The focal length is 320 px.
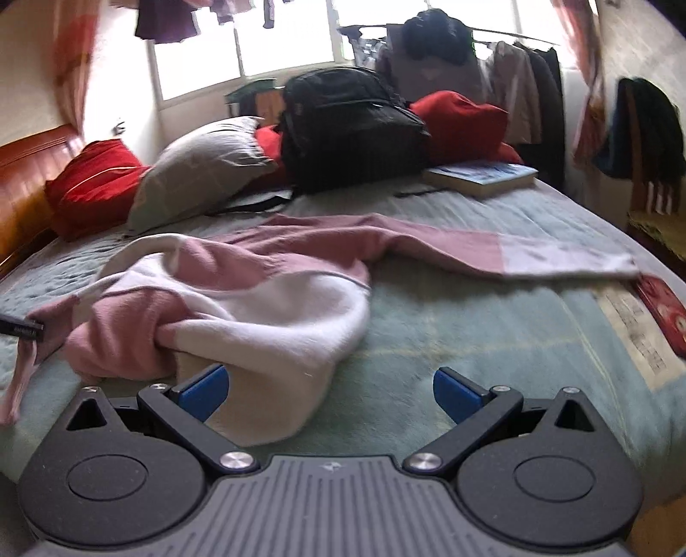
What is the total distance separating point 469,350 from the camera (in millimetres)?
247

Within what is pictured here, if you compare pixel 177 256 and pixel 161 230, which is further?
pixel 161 230

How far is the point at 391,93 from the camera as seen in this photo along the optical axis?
68.8 cm

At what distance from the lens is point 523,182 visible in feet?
2.093

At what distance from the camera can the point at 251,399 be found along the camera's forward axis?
0.710 feet

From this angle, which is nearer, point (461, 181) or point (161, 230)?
point (461, 181)

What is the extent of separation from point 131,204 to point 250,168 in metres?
0.481

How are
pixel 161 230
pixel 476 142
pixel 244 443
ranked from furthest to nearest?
pixel 476 142
pixel 161 230
pixel 244 443

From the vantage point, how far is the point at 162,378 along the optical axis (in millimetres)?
260

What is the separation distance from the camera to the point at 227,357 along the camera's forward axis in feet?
0.752

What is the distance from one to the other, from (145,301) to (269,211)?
1.411ft

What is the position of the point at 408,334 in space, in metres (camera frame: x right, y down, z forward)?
(0.066, 0.034, 0.273)

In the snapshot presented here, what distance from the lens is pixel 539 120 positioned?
4.434ft

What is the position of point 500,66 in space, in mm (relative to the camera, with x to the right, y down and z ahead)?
(993, -1360, 1339)

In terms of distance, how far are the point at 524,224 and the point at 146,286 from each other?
53.8 cm

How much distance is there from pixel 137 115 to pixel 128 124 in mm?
160

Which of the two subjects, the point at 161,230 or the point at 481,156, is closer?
the point at 161,230

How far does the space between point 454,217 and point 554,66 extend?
1791mm

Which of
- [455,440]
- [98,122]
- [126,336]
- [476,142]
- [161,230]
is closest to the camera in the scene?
[455,440]

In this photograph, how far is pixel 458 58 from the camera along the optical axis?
1360 mm

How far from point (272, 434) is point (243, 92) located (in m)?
2.064

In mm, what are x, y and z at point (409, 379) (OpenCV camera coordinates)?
(58, 64, 234)

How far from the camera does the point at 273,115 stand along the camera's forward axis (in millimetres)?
1680
